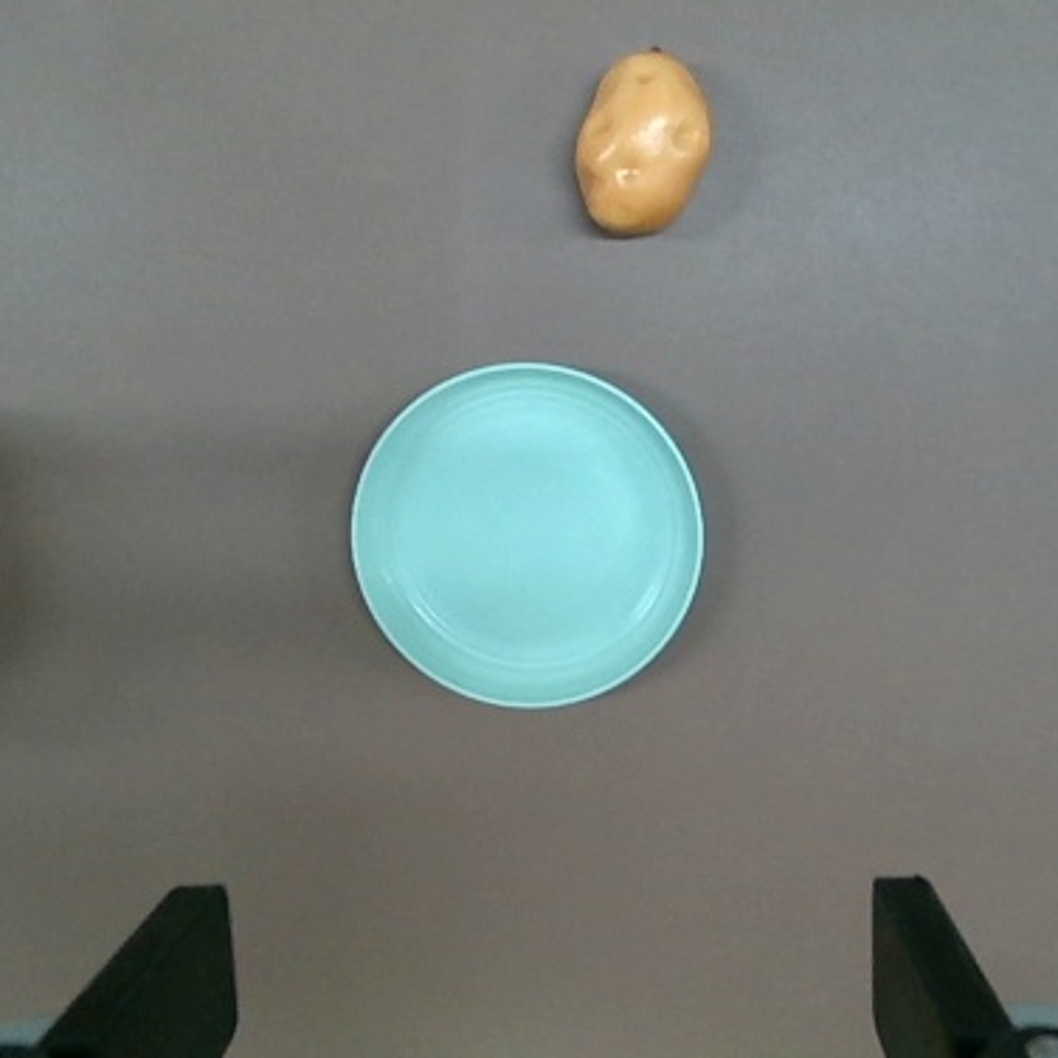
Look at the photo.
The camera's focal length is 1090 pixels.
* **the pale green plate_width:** 7.8 inches
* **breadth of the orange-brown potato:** 2.6 inches
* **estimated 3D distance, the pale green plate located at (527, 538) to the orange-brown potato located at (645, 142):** 8.9 inches
